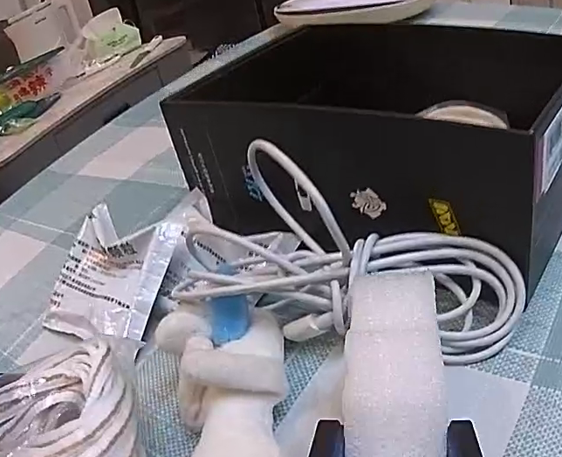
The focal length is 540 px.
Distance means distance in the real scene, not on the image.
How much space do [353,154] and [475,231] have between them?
2.05 inches

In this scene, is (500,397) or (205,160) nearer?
(500,397)

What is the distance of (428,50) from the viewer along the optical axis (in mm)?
271

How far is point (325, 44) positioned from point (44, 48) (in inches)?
49.33

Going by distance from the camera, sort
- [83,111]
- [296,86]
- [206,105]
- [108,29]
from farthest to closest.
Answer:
[108,29], [83,111], [296,86], [206,105]

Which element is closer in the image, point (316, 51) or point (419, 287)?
point (419, 287)

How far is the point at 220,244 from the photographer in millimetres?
239

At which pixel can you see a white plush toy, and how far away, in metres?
[228, 436], 0.147 metres

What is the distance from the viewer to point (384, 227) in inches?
8.06

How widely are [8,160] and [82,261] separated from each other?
75.8 cm

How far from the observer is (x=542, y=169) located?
159mm

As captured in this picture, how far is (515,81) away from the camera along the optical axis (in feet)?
0.808

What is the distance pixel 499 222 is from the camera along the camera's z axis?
16.8 cm

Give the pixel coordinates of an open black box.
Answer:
(393, 138)

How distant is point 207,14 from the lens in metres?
2.462

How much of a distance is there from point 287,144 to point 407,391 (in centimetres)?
12.6

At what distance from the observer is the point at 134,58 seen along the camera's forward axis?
1189 millimetres

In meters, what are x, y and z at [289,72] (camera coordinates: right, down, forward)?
(0.002, -0.092, 0.311)

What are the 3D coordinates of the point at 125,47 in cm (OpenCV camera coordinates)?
(-40.3, -45.5, 125.5)
